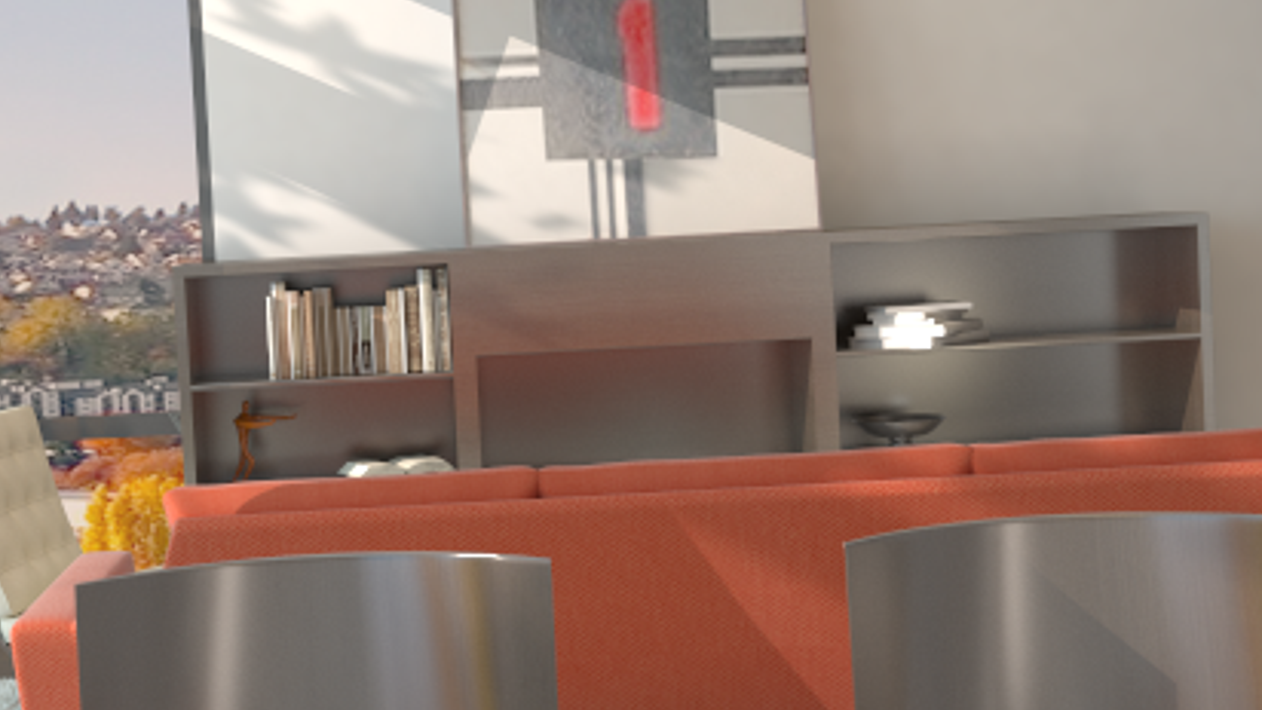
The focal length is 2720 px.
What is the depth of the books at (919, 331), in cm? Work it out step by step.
Opposite edges: (853, 338), (986, 330)
Actual size ~ 44.4 cm
Apparent size = sqrt((986 - 853)**2 + (338 - 330)**2) = 133 px
Depth = focal length * actual size / apparent size = 2720 * 44.4 / 133 = 908.0 cm
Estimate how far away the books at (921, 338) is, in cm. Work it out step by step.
Opposite edges: (850, 339), (979, 338)
Actual size ~ 43.0 cm
Apparent size = sqrt((979 - 850)**2 + (339 - 338)**2) = 129 px
Depth = focal length * actual size / apparent size = 2720 * 43.0 / 129 = 906.7 cm
